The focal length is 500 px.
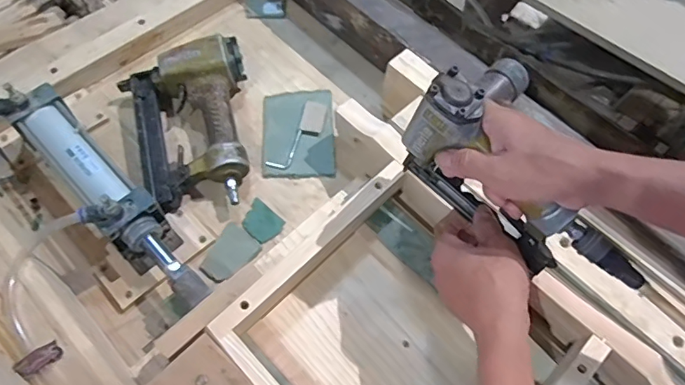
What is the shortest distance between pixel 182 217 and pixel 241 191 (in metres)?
0.076

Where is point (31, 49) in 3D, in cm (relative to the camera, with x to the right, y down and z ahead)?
(-44.8, -20.6, 72.5)

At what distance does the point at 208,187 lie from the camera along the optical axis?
0.624 metres

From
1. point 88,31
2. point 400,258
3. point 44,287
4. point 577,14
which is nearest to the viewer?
point 44,287

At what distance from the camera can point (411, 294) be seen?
0.557 m

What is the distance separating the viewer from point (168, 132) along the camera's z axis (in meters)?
0.658

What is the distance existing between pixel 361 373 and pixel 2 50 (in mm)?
1332

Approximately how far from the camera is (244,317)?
1.599 feet

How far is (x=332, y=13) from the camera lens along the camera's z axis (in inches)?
28.19

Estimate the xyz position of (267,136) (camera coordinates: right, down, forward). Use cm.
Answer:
(-9.8, -7.3, 66.2)

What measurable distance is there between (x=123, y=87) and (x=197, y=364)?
38.9cm

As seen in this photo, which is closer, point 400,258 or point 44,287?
point 44,287

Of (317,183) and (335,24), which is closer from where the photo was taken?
(317,183)

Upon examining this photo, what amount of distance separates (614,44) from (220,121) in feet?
1.616

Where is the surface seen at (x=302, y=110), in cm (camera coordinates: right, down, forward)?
(-5.3, -10.9, 67.6)

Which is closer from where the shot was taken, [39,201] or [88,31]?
[39,201]

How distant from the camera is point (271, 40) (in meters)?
0.741

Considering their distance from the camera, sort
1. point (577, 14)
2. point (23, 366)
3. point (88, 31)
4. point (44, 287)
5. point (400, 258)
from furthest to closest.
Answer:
point (88, 31), point (577, 14), point (400, 258), point (44, 287), point (23, 366)

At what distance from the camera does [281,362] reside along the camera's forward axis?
50.8 cm

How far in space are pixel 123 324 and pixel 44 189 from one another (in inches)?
7.92

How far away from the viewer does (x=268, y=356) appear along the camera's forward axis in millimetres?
509

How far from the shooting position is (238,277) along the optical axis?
0.508 m

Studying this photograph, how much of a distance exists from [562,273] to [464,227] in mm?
114
